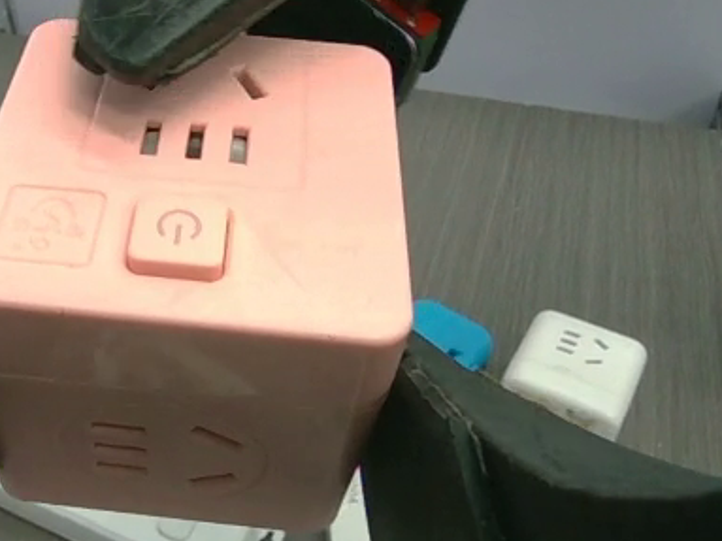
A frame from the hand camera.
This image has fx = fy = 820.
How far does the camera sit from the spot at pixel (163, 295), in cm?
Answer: Roughly 9.5 cm from the viewpoint.
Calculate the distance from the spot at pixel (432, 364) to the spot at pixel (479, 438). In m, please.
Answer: They're about 0.024 m apart.
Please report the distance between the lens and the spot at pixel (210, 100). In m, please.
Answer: That's 0.118 m.
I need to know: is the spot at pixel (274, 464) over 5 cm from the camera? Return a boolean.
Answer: true
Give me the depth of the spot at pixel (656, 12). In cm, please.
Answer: The depth is 71.2 cm.
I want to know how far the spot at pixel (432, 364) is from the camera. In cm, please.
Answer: The depth is 11.4 cm.
